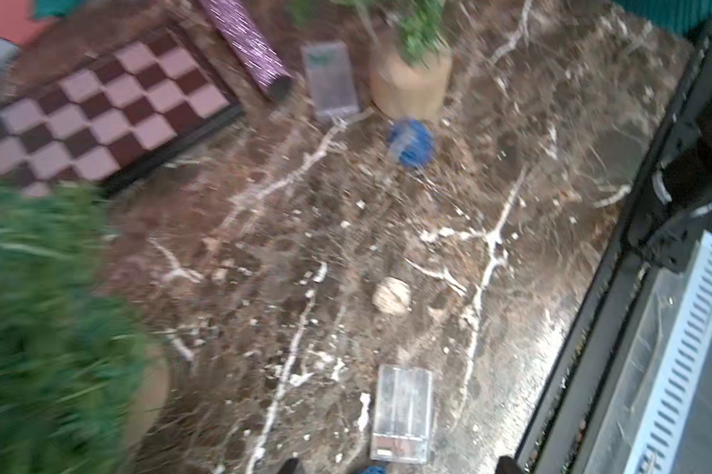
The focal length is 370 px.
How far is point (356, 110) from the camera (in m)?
0.439
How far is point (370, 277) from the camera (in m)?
0.387
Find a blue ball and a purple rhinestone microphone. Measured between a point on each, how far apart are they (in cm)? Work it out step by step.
Blue ball: pixel (412, 144), depth ≈ 44.1 cm
Purple rhinestone microphone: pixel (222, 5), depth ≈ 44.7 cm
Gap in the image plane ≈ 28.0 cm
Depth gap = 44.7 − 44.1 = 0.6 cm
Distance = √(gap in the image plane² + depth gap²) = √(28.0² + 0.6²) = 28.0 cm
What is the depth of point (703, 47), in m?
0.525
